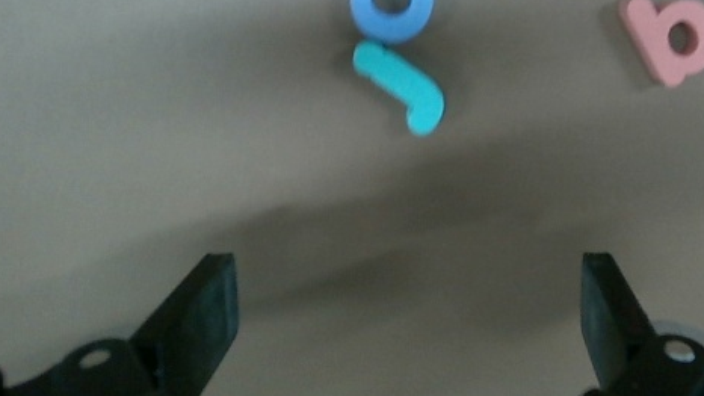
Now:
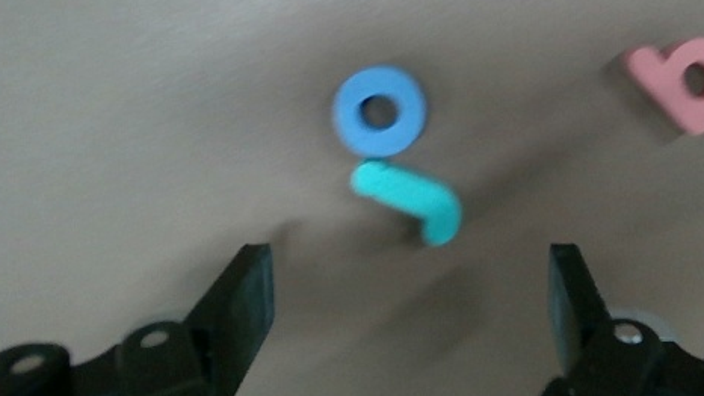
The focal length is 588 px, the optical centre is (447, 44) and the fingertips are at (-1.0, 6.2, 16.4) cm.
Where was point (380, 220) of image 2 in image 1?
[369, 101]
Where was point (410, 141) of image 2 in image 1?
[413, 34]
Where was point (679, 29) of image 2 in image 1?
out of view
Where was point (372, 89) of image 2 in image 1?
out of view
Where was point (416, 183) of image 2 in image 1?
[409, 71]
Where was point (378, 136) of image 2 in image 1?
[386, 21]
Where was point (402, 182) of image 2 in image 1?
[397, 67]
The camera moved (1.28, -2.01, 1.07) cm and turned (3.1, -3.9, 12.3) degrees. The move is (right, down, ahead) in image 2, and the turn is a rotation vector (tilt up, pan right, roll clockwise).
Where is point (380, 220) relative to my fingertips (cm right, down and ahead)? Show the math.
Match in image 1: (369, 101)
Lens distortion: small
Corrected for the turn = (369, 101) rotated by (-3.1, 3.9, -12.3) degrees = (426, 144)
Disparity in y = 144 - 220 = -76 px
Pixels from centre = 144 - 44 = 100 px
Depth = (focal length * move down - pixels from centre * move ahead) / disparity = (588 * (-2.01) - 100 * 1.07) / (-76) = (-1181.88 - 107) / (-76) = -1288.88 / (-76) = 17.0 cm
Right of the camera = (x - centre x) * depth / focal length = (380 - 447) * 17.0 / 588 = -1.9 cm
Down from the camera = (y - centre y) * depth / focal length = (220 - 44) * 17.0 / 588 = 5.1 cm
From the fingertips = (right, down, depth) - fingertips = (-1.9, 5.1, 17.0) - (-1.0, 6.2, 16.4) = (-0.9, -1.1, 0.6) cm
Would closing now pinch that exact spot? maybe
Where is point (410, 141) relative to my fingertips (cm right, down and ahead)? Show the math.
Match in image 1: (413, 34)
Lens distortion: small
Corrected for the turn = (413, 34) rotated by (-3.1, 3.9, -12.3) degrees = (455, 69)
Disparity in y = 69 - 141 = -72 px
Pixels from centre = 69 - 44 = 25 px
Depth = (focal length * move down - pixels from centre * move ahead) / disparity = (588 * (-2.01) - 25 * 1.07) / (-72) = (-1181.88 - 26.75) / (-72) = -1208.63 / (-72) = 16.8 cm
Right of the camera = (x - centre x) * depth / focal length = (410 - 447) * 16.8 / 588 = -1.1 cm
Down from the camera = (y - centre y) * depth / focal length = (141 - 44) * 16.8 / 588 = 2.8 cm
From the fingertips = (right, down, depth) - fingertips = (-1.1, 2.8, 16.8) - (-1.0, 6.2, 16.4) = (-0.1, -3.4, 0.4) cm
Would closing now pinch that exact spot? no
